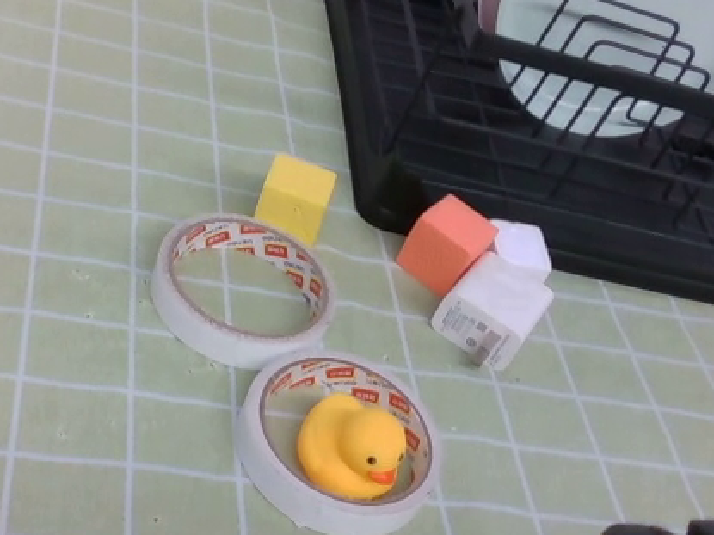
Operator: Based on real dimensions, which is larger, the tape roll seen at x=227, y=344 or the orange cube seen at x=453, y=236?
(A) the tape roll
(B) the orange cube
Robot: A
Operator: Consider the yellow duck. Is the small white block seen at x=494, y=307 to its right or its left in the image?
(A) left
(B) right
Robot: B
Operator: The tape roll remains still. In the picture, must the orange cube seen at x=453, y=236 travel down or up to get to it?
(A) down
(B) up
Robot: A
Operator: Which way along the image's horizontal axis does the yellow duck need to go to meet the tape roll? Choose left or right.
(A) left
(B) right
Robot: A
Operator: From the camera's view, does the yellow cube seen at x=296, y=195 sit to the right or to the left of the small white block seen at x=494, y=307?
(A) right
(B) left
Robot: B
Operator: Is the width of the small white block seen at x=494, y=307 smaller than 10 cm?
(A) No
(B) Yes
Robot: B
Operator: Is the yellow duck too wide to be grasped by fingers that can open only to 10 cm?
(A) No
(B) Yes
Robot: A
Operator: Does the orange cube seen at x=453, y=236 appear to the left or to the right of the yellow cube seen at x=296, y=195 in the frame?
(A) right
(B) left
Robot: A
